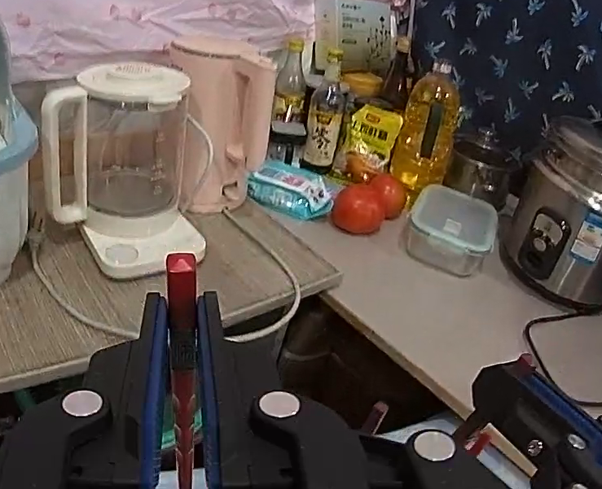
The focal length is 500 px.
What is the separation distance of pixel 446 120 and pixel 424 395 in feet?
1.588

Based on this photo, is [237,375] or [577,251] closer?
[237,375]

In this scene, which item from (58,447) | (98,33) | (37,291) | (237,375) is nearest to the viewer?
(58,447)

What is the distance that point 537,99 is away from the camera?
986mm

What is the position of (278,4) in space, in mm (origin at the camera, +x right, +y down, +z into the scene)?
(-29, -455, 883)

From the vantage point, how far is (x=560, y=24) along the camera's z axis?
2.843ft

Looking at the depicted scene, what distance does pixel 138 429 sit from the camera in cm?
7.6

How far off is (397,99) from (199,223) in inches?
20.76

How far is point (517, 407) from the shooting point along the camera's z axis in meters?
0.152

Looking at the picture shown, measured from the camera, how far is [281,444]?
7.6 cm

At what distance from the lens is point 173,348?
0.117 meters

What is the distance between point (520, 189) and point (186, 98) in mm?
731

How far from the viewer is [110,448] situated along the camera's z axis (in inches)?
2.84

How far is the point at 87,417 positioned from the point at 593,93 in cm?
106.7

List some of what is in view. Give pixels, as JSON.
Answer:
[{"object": "glass kettle", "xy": [128, 169]}, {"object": "red chopstick", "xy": [182, 430]}]

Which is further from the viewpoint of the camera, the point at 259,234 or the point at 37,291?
the point at 259,234

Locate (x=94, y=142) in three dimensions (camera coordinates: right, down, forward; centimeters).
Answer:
(-23.9, -11.8, 54.3)

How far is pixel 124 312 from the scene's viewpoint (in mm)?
527
